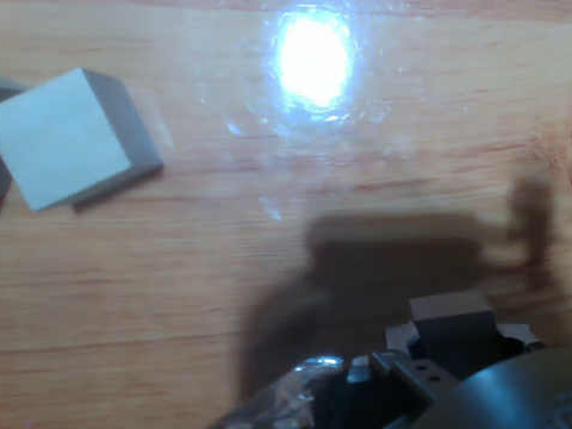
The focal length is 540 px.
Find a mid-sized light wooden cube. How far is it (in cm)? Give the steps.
Location: (62, 136)
Edge pixels: (9, 169), (135, 108)
Apparent size = √((135 - 9)² + (169 - 108)²) = 140 px
Real size ≈ 6.5 cm
Distance = focal length × real size / apparent size = 540 × 6.5 / 140 = 25.1 cm
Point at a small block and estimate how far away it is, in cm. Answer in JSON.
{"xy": [454, 321], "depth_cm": 16.0}
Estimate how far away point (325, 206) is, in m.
0.303
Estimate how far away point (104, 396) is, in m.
0.309
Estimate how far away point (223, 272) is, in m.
0.303
